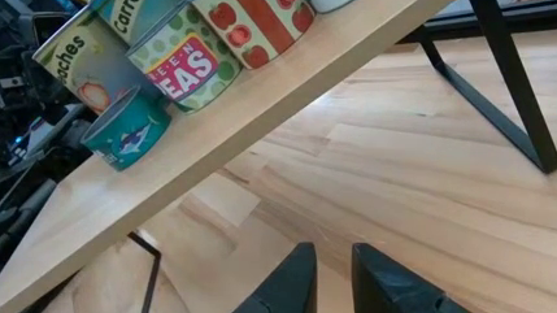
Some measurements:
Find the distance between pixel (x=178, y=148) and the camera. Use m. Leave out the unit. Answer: 0.278
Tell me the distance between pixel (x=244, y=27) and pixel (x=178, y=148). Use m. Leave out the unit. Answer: 0.087
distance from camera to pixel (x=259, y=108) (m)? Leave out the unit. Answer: 0.236
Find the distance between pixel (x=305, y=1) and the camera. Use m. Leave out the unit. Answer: 0.279
